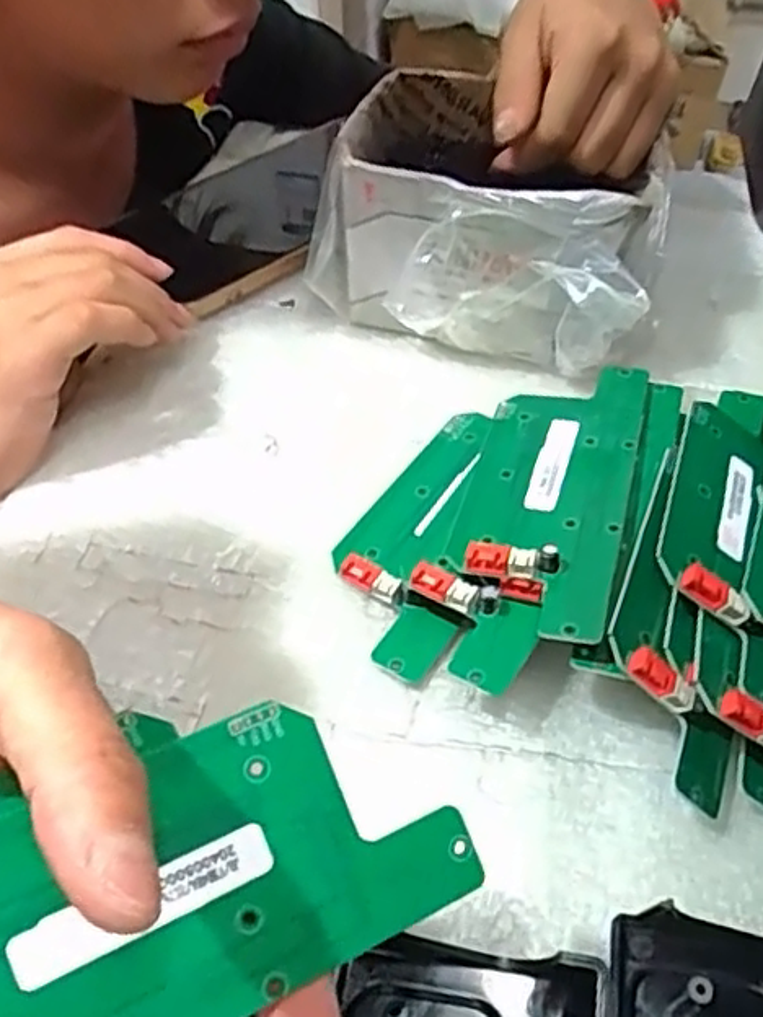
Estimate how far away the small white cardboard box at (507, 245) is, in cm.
39.6
